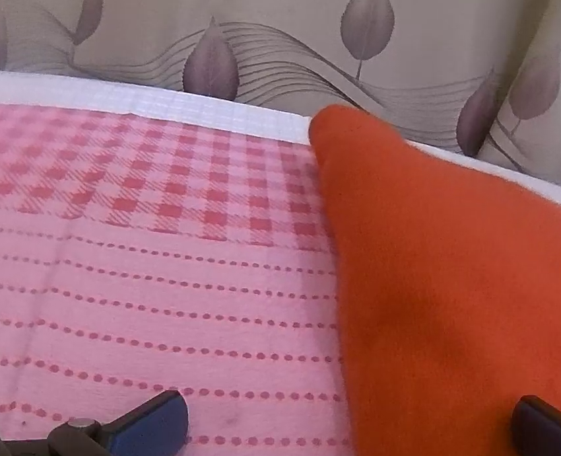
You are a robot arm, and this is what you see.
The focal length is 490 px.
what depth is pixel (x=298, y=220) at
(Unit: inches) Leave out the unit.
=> 11.3
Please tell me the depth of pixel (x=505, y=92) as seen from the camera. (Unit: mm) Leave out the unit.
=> 478
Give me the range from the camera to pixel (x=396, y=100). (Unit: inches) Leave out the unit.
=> 19.0
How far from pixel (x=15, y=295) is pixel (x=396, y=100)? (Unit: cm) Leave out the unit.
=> 40.6
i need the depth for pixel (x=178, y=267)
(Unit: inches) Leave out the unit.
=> 8.9
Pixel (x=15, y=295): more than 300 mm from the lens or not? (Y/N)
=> N
